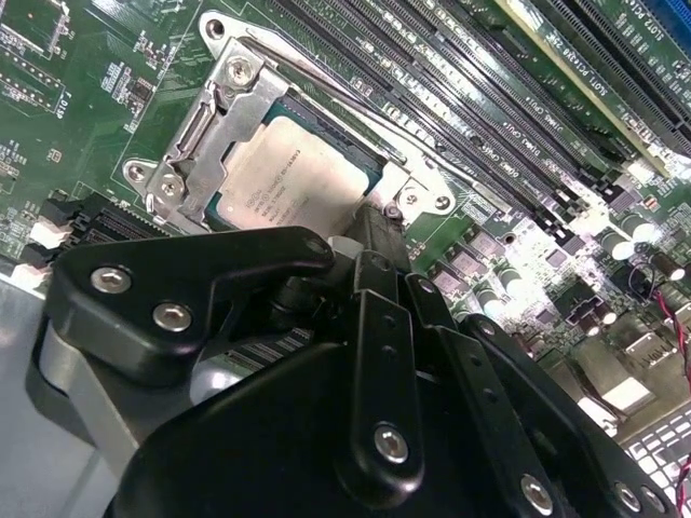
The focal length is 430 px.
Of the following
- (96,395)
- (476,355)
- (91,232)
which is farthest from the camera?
(91,232)

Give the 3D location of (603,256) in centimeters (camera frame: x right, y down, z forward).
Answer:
(10.5, 0.0, 17.1)

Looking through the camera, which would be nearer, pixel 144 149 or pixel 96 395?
pixel 96 395

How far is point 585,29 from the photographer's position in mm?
124

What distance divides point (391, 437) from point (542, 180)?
0.12m

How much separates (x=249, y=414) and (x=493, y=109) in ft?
0.41

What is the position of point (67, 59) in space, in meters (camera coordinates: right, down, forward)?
(-0.087, -0.062, 0.132)

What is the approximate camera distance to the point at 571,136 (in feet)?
0.47

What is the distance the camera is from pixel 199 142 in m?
0.14

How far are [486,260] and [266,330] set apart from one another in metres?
0.10

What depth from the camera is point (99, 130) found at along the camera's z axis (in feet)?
0.47

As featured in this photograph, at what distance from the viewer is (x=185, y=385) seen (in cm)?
7.2

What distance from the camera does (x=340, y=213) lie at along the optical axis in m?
0.15

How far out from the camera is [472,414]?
0.255ft

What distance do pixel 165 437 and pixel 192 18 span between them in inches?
4.78

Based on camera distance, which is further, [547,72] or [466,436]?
[547,72]

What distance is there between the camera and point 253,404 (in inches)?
2.64

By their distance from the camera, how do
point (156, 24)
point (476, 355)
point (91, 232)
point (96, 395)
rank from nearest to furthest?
point (96, 395) → point (476, 355) → point (156, 24) → point (91, 232)

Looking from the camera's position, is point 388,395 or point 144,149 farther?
point 144,149

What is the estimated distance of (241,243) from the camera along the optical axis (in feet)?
0.32

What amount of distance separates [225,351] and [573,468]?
0.08 metres

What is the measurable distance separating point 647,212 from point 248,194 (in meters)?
0.15

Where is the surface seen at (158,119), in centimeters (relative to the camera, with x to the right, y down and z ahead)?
(-6.2, -4.6, 14.2)
